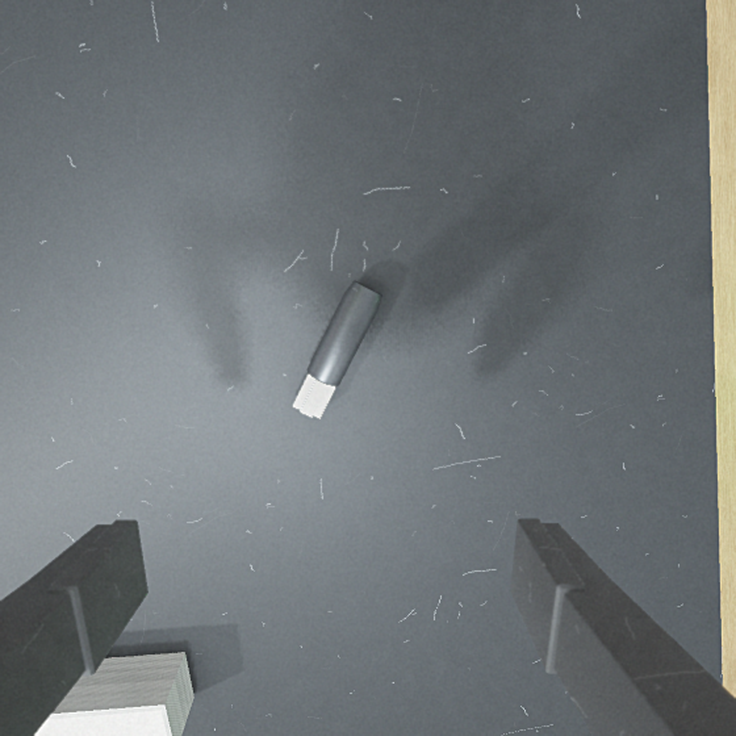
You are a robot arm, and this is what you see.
**Please give the three-axis offset from the jaws to the spot at column 413, row 694.
[A] left 0.03 m, up 0.16 m, forward 0.09 m
[B] right 0.03 m, up 0.16 m, forward 0.09 m
[C] right 0.03 m, down 0.16 m, forward 0.09 m
[D] left 0.03 m, down 0.16 m, forward 0.09 m**
C

**Approach-axis distance from fingertips to the plug, please.
[A] 0.03 m
[B] 0.06 m**
B

**Tell me which way, left or right, the TCP should go for the block.
[A] left
[B] right**
A

**left or right for the spot at column 514, row 513
[A] left
[B] right**
B

**camera image wise should i go up or down to be aiming at the block
[A] down
[B] up**
A

**How far forward along the approach axis does the block sit relative to the gripper's fingertips?**
0.06 m.

